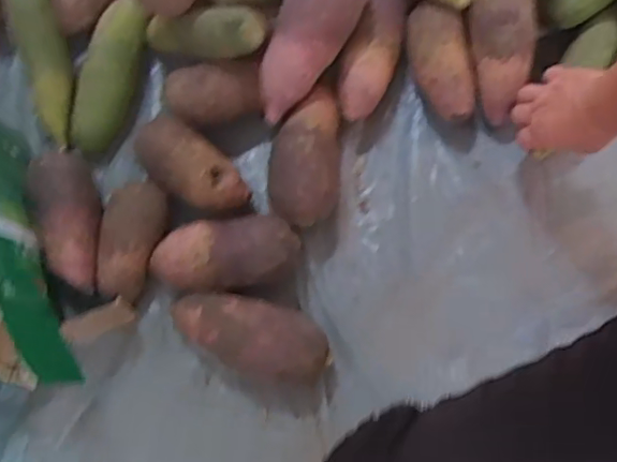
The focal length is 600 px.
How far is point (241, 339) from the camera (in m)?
0.601
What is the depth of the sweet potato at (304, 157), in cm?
67.6
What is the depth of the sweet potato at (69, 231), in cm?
65.2
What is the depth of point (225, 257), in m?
0.615
